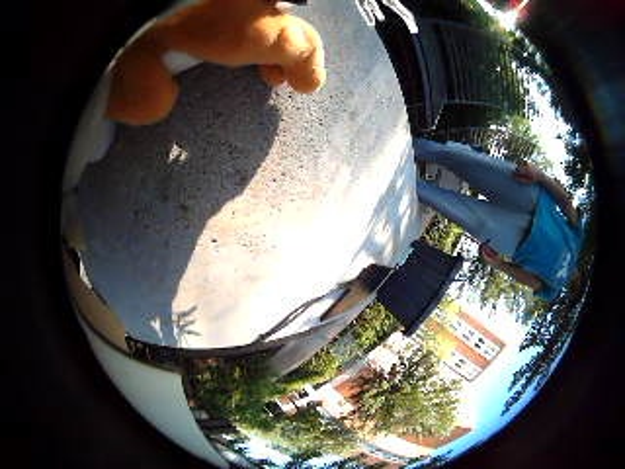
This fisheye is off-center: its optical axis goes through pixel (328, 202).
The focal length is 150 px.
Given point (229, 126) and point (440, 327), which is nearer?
point (229, 126)

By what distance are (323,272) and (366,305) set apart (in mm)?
4032

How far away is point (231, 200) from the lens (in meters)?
0.106

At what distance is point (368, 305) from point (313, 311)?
414.3 centimetres

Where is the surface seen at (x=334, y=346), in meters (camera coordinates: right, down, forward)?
(0.259, 3.849, 3.372)

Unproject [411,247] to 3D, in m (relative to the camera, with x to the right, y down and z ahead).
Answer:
(0.477, 0.178, 0.746)

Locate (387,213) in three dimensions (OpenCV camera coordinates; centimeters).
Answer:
(14.2, -0.3, 32.4)

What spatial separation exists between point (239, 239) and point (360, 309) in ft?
13.060

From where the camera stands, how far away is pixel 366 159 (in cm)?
19.1

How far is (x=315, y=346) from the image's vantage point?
2.475m

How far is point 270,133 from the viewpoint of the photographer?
102 millimetres

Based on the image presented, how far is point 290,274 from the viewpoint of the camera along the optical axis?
0.656 feet

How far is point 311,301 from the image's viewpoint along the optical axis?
287 mm

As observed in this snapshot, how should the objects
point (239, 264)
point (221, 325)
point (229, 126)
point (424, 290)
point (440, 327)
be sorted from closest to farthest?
point (229, 126)
point (239, 264)
point (221, 325)
point (424, 290)
point (440, 327)

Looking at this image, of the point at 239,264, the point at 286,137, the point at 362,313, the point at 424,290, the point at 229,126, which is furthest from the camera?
the point at 362,313

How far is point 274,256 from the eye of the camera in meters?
0.166

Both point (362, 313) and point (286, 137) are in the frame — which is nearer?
point (286, 137)

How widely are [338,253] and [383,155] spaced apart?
0.597ft

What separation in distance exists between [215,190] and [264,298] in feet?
0.558

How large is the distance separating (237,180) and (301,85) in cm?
8.2

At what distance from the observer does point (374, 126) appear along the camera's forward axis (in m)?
0.172

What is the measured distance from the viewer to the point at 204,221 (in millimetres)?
97

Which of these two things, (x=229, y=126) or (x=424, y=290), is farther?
(x=424, y=290)
